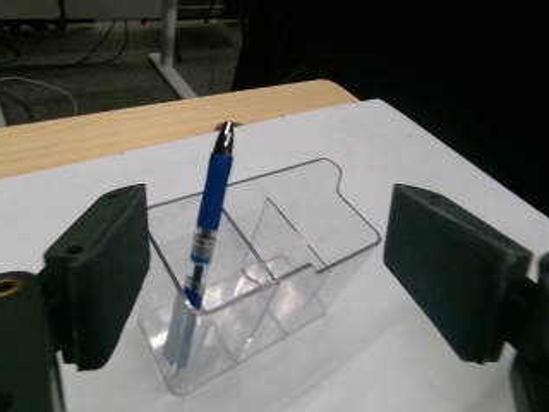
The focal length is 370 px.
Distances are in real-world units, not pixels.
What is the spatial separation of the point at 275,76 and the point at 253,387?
48.26 inches

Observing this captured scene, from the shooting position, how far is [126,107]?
4.753 ft

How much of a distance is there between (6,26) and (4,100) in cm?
53.0

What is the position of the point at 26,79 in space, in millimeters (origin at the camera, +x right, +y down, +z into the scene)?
(-978, -498, 1384)

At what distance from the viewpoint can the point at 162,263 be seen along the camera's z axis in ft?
0.52

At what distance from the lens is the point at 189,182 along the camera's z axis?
0.34 meters

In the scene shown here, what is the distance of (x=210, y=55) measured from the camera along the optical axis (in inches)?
75.42

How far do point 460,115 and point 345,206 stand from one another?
68.8cm

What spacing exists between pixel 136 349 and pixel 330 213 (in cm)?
14.9

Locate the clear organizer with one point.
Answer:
(309,249)

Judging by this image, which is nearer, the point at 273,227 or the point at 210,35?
the point at 273,227

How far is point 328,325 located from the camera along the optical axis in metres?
0.27

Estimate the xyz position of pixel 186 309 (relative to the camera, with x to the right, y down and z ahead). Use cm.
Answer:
(-3.6, 4.2, 14.8)

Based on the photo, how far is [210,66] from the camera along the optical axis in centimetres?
183.7

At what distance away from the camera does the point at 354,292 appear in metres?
0.30

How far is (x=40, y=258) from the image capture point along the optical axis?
0.807 ft

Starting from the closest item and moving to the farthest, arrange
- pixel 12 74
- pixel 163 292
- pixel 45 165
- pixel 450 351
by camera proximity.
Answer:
1. pixel 163 292
2. pixel 450 351
3. pixel 45 165
4. pixel 12 74

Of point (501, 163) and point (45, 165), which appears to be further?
point (501, 163)
